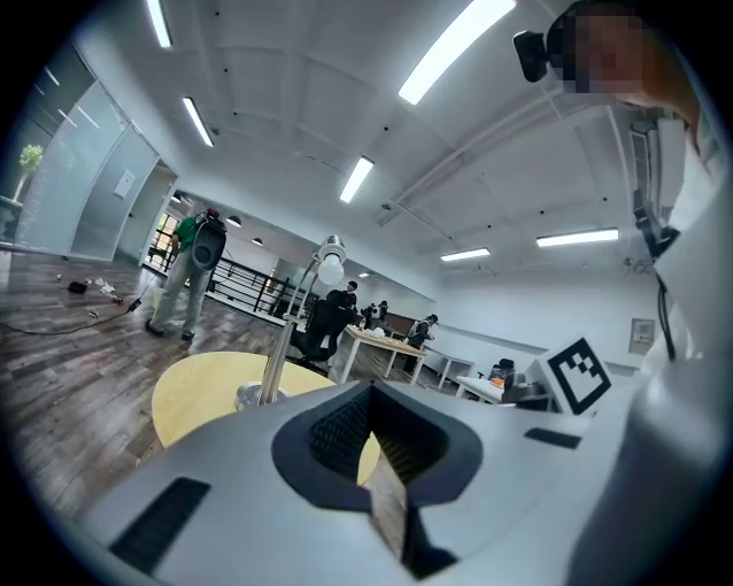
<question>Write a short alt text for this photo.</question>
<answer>Wide-angle gripper view of a lamp on a round table in a bright open office with a wooden floor.</answer>
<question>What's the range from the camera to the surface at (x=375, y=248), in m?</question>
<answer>4.6 m</answer>
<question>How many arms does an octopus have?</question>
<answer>Eight arms</answer>
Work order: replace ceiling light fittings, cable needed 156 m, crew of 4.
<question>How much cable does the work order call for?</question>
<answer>156 m</answer>
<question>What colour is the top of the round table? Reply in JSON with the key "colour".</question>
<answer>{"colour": "light yellow"}</answer>
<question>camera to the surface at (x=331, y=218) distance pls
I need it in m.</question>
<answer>4.2 m</answer>
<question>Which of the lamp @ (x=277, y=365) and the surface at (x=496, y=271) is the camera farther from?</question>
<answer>The surface at (x=496, y=271)</answer>
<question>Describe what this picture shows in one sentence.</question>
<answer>A fisheye view over a gripper shows a round table with a lamp on it in a large white room, where several people are standing or working near desks in the background.</answer>
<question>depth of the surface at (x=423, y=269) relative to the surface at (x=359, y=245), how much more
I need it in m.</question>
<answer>0.7 m</answer>
